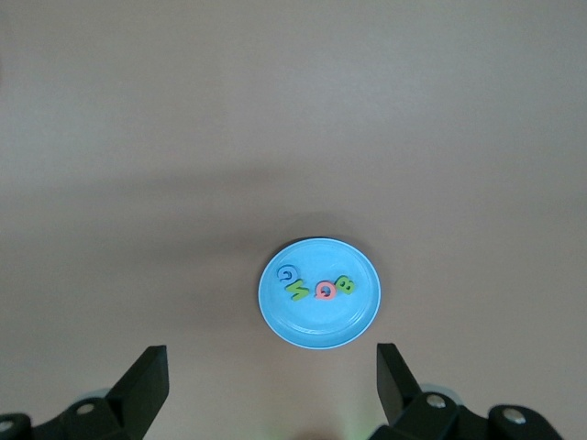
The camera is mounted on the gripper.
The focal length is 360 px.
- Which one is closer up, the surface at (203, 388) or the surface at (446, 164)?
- In this photo, of the surface at (203, 388) and the surface at (446, 164), the one closer to the camera is the surface at (446, 164).
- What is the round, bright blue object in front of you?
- It is a plate or shallow dish.
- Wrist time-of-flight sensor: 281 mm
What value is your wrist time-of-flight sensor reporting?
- 281 mm
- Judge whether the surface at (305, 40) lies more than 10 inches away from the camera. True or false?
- true
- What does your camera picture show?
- A round blue plate with a few colourful letter shapes on it sits on a plain greyish-beige surface, with black gripper fingers at the bottom edge of the view.
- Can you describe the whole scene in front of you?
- You are looking at a smooth, plain greyish-beige surface with soft shadows and faint reflections on it. A round blue dish lies on it, holding small letter shapes in blue, green and pinkish red. Your two black gripper fingers reach in from the lower corners.
